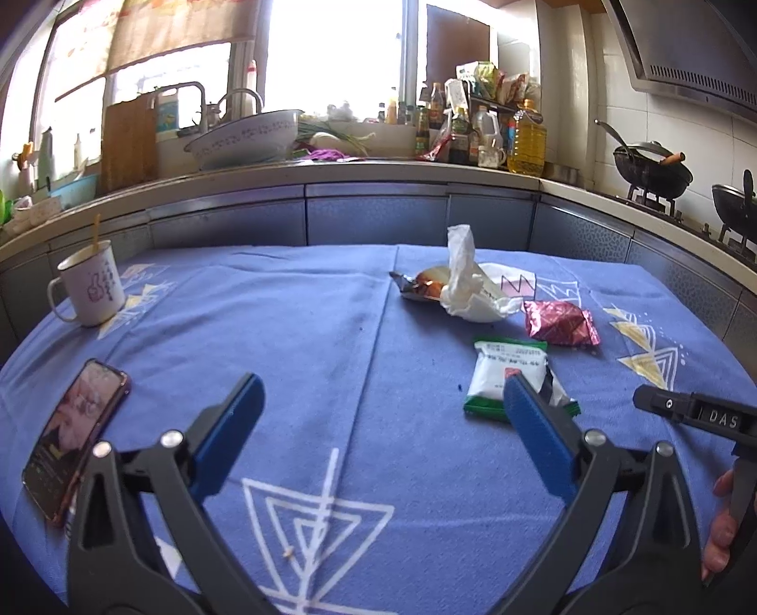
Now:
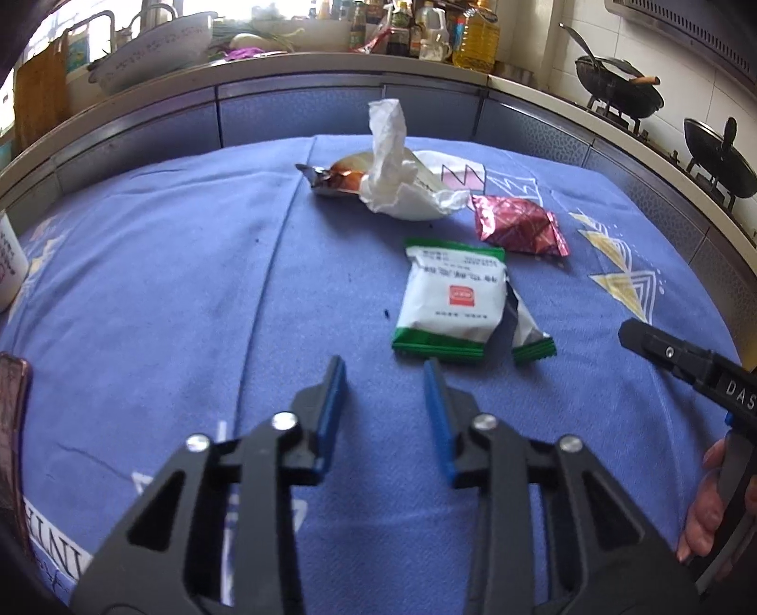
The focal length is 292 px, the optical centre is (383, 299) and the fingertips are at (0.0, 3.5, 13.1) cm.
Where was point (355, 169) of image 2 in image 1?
[435, 279]
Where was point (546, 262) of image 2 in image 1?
[581, 351]
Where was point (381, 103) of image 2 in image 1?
[456, 228]
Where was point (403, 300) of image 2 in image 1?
[472, 378]
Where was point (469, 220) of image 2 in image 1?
[521, 321]
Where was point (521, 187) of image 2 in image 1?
[564, 291]
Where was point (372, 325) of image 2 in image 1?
[449, 394]
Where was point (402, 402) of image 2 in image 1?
[469, 445]
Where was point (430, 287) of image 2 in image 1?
[491, 369]
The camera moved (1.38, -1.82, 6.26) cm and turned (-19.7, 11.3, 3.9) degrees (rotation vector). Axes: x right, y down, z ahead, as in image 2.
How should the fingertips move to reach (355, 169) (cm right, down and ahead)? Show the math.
In image 1: (435, 279)
Lens distortion: too large to triangulate
Depth ≈ 21.8 cm
Right of the camera ≈ -2.3 cm
Down from the camera ≈ -10.5 cm
From the fingertips = (right, down, depth) − fingertips = (-2.3, -10.5, 21.8) − (0.0, 3.5, 13.1) = (-2.3, -14.0, 8.7) cm
Is that point where the fingertips would close? no
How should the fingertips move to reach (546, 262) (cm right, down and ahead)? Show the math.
In image 1: (581, 351)
Lens distortion: too large to triangulate
Depth ≈ 19.9 cm
Right of the camera ≈ 12.6 cm
Down from the camera ≈ -2.8 cm
From the fingertips = (right, down, depth) − fingertips = (12.6, -2.8, 19.9) − (0.0, 3.5, 13.1) = (12.6, -6.3, 6.8) cm
Is that point where the fingertips would close? no
